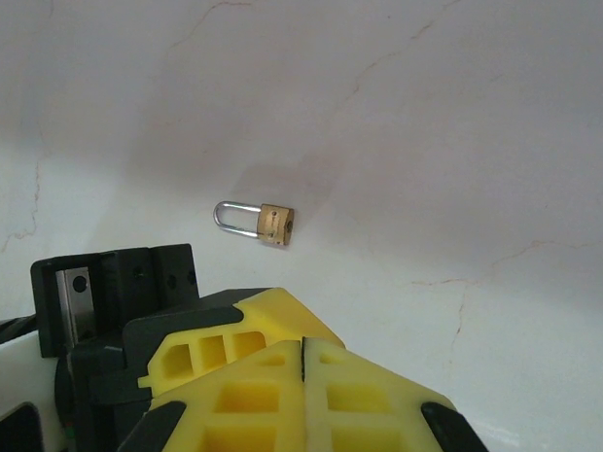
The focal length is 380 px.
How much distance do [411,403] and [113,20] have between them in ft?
1.472

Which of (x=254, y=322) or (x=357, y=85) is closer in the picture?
(x=254, y=322)

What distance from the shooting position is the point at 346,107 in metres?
0.291

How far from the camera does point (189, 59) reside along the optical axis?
0.346 m

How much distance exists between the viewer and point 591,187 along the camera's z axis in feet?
0.763

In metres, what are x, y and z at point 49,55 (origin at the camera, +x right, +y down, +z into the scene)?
(-0.282, -0.190, 0.420)

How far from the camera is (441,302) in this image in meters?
0.268

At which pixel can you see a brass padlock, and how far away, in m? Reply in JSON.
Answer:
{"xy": [266, 224], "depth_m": 0.304}

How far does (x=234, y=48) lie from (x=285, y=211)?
5.98 inches

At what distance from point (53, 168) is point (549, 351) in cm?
49.2

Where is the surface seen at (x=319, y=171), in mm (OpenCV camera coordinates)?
(14, -43, 300)

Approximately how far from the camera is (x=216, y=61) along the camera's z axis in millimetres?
335

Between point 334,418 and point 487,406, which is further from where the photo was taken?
point 487,406

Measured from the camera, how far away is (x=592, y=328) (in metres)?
0.234

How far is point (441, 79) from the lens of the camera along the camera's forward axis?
264 mm

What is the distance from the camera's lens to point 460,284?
263 mm

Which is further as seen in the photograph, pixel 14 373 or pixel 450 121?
pixel 450 121

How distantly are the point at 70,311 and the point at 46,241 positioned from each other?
360 millimetres
